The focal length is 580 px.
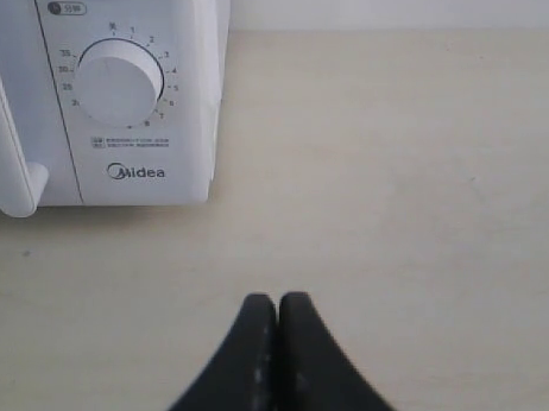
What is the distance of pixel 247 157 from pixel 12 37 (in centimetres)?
20.0

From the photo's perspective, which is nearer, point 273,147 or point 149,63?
point 149,63

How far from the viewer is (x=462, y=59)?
1.996 feet

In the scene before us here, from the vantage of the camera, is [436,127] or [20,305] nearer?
[20,305]

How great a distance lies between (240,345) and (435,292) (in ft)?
0.927

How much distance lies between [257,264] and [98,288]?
3.81 inches

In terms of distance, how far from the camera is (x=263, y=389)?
0.084 m

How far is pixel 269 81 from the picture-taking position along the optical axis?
56.5 centimetres

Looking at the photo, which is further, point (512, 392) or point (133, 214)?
point (133, 214)

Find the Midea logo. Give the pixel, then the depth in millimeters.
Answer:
(138, 170), 366 millimeters

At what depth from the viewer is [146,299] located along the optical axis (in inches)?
13.70

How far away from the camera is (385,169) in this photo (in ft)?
1.487

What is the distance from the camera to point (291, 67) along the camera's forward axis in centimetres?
58.9

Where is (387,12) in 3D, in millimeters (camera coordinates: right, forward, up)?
(127, 648, 216)

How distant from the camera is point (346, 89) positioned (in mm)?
555

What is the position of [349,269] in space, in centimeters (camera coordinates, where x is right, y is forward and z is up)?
(4.7, 36.9, -4.0)

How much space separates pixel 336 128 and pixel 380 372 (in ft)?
0.791

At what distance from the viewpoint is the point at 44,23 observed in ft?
0.997
